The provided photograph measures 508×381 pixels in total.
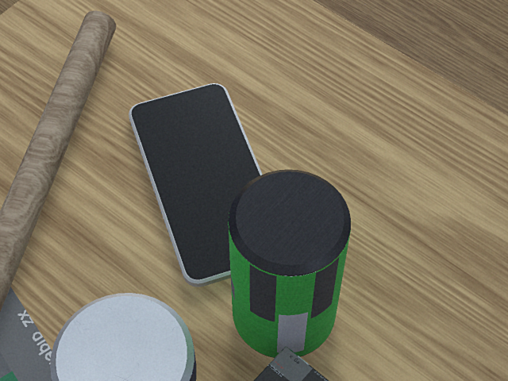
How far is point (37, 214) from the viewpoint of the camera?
0.634 m

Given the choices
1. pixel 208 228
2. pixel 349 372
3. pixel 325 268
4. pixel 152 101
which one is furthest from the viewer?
pixel 152 101

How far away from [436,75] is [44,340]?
345 millimetres

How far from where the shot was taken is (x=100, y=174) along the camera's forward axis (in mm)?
669

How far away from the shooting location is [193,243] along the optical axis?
0.630 metres

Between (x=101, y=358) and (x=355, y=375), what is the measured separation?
6.18 inches

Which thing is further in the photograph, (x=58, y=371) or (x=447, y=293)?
(x=447, y=293)

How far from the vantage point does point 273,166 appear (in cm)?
67.2

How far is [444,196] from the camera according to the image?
65.9 cm

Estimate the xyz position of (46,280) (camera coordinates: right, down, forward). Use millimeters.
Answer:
(-136, 59, 624)

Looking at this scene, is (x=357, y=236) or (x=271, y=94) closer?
(x=357, y=236)

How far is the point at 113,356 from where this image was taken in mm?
558

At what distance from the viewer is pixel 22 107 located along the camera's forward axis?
0.700 meters

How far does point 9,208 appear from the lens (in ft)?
2.046

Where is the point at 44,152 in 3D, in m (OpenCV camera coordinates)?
(-0.142, -0.026, 0.648)

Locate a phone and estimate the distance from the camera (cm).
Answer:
(195, 173), 65.9 cm

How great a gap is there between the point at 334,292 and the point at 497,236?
0.514ft

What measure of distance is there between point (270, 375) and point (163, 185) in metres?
0.165
